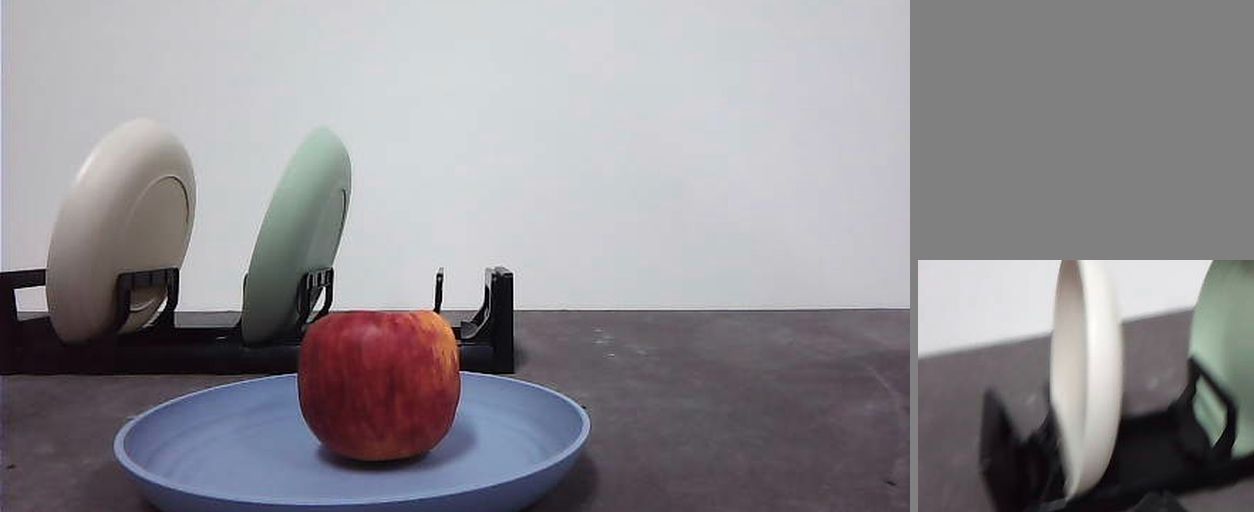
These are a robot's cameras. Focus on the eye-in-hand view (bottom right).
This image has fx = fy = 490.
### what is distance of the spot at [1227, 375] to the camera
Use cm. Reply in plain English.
It's about 45.2 cm away.

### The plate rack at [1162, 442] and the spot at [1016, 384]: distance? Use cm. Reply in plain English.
roughly 23.3 cm

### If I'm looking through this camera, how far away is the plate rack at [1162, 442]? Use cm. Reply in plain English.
46.4 cm or so.

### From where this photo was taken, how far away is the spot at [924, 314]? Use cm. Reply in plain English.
Roughly 72.8 cm.

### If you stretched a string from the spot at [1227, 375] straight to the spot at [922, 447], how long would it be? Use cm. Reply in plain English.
I'd say 31.6 cm.

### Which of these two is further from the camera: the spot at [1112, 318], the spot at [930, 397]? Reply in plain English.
That would be the spot at [930, 397].

